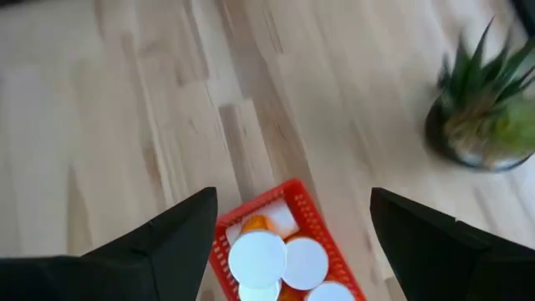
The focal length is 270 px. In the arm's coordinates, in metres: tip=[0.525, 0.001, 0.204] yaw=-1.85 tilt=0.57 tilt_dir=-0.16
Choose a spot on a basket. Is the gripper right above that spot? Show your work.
Basket: at (290, 191)
Spot straight below the gripper: (294, 204)
Gap right in the image ≈ -0.005 m
Gap up in the image ≈ 0.013 m
Image right, in the arm's axes = (cos(yaw), sin(yaw)) = (cos(-1.85), sin(-1.85)) = (-0.276, -0.961)
Image up, in the arm's axes = (-sin(yaw), cos(yaw)) = (0.961, -0.276)
Move = gap right · image right + gap up · image up = -0.005 · (-0.276, -0.961) + 0.013 · (0.961, -0.276) = (0.014, 0.001) m
Target = tip + move = (0.525, 0.001) + (0.014, 0.001) = (0.539, 0.002) m
Length of the move = √(0.014² + 0.001²) = 0.014 m
Lined up (within 0.02 m)? 0.014 < 0.02, so yes
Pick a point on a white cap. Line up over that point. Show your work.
White cap: at (257, 256)
Spot straight below the gripper: (294, 204)
Gap right in the image ≈ -0.030 m
Gap up in the image ≈ -0.040 m
Image right, in the arm's axes = (cos(yaw), sin(yaw)) = (cos(-1.85), sin(-1.85)) = (-0.276, -0.961)
Image up, in the arm's axes = (-sin(yaw), cos(yaw)) = (0.961, -0.276)
Move = gap right · image right + gap up · image up = -0.030 · (-0.276, -0.961) + (-0.040) · (0.961, -0.276) = (-0.030, 0.040) m
Target = tip + move = (0.525, 0.001) + (-0.030, 0.040) = (0.495, 0.041) m
Length of the move = √((-0.030)² + 0.040²) = 0.050 m
Lined up already (within 0.02 m)? 0.050 ≥ 0.02, so no
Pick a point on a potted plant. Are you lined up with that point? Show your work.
Potted plant: at (480, 121)
Spot straight below the gripper: (294, 204)
Gap right in the image ≈ 0.168 m
Gap up in the image ≈ 0.072 m
Image right, in the arm's axes = (cos(yaw), sin(yaw)) = (cos(-1.85), sin(-1.85)) = (-0.276, -0.961)
Image up, in the arm's axes = (-sin(yaw), cos(yaw)) = (0.961, -0.276)
Move = gap right · image right + gap up · image up = 0.168 · (-0.276, -0.961) + 0.072 · (0.961, -0.276) = (0.023, -0.181) m
Target = tip + move = (0.525, 0.001) + (0.023, -0.181) = (0.548, -0.180) m
Length of the move = √(0.023² + (-0.181)²) = 0.182 m
Lined up (within 0.02 m)? 0.182 ≥ 0.02, so no
